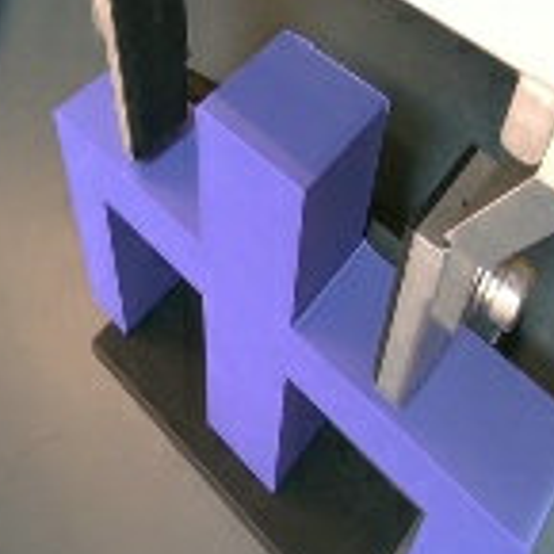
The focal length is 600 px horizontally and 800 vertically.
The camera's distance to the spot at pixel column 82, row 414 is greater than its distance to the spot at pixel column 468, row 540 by 14.2 centimeters.
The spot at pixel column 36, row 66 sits 28.5 centimeters from the camera.
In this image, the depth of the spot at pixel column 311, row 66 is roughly 14.0 centimeters.
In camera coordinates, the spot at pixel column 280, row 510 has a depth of 19.1 centimeters.
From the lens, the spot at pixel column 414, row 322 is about 11.9 centimeters away.
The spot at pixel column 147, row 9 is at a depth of 14.7 centimeters.
